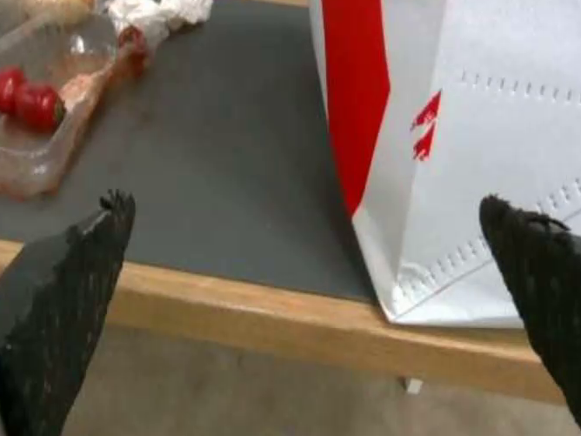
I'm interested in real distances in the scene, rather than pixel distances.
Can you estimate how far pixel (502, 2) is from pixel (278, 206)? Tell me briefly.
Somewhere around 15.3 cm.
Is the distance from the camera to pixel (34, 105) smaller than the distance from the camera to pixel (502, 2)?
No
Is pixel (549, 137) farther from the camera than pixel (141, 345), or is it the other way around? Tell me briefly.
Pixel (141, 345) is the farther one.
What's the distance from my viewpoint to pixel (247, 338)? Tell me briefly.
I'd say 22.9 cm.
